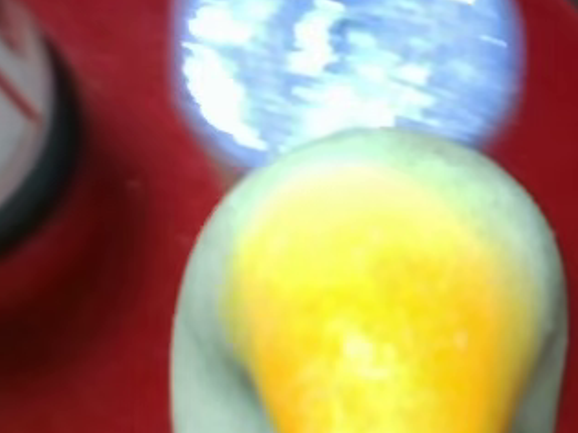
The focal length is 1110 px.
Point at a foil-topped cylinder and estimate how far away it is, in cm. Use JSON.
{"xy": [347, 13], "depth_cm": 20.9}
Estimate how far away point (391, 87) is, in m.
0.205
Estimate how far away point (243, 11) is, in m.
0.208
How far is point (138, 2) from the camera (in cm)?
32.7
